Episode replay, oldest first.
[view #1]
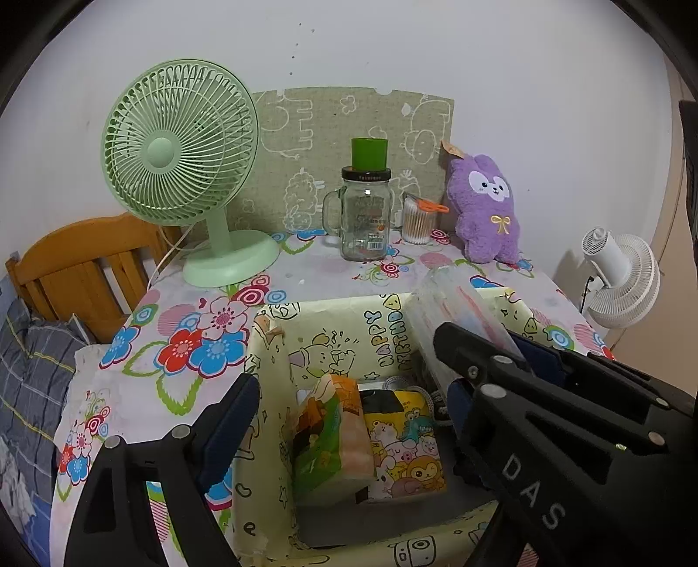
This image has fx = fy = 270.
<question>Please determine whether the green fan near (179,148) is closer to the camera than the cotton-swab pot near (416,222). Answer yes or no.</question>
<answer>yes</answer>
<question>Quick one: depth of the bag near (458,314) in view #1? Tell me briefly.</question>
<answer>Around 12.8 cm.</answer>
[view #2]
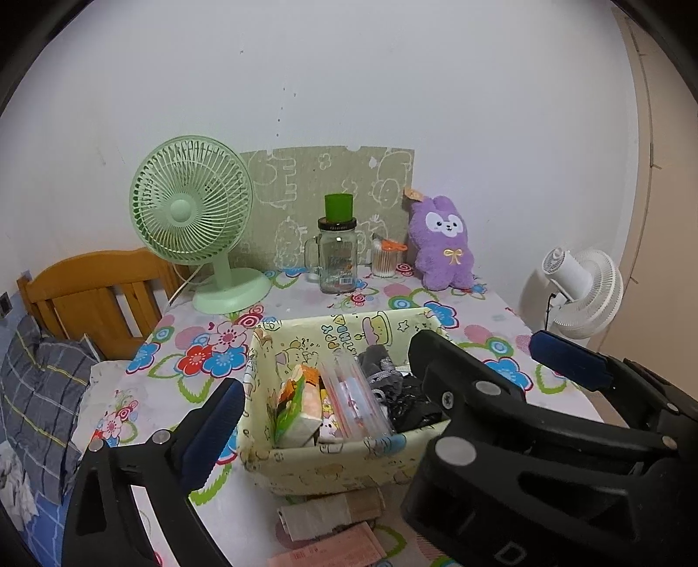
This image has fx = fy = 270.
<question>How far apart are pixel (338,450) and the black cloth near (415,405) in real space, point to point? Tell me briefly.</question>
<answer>Estimated: 10.4 cm.</answer>
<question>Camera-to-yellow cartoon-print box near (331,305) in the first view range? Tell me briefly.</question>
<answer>The depth is 17.1 cm.</answer>
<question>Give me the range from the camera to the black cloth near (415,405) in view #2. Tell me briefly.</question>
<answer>Approximately 23.2 cm.</answer>
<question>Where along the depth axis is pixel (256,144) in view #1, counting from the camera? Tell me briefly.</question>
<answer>Somewhere near 25.1 cm.</answer>
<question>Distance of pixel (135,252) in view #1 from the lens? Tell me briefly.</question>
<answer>I'd estimate 46.6 cm.</answer>
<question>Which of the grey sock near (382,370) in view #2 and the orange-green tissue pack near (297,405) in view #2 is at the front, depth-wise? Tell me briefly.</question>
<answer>The orange-green tissue pack is nearer the lens.</answer>
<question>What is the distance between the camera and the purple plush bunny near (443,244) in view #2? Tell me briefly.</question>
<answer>About 51.7 cm.</answer>
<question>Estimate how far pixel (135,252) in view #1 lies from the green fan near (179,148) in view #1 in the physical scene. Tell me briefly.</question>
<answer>Somewhere around 41.6 cm.</answer>
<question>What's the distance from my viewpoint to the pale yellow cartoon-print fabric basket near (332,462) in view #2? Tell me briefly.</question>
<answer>It's 15.2 cm away.</answer>
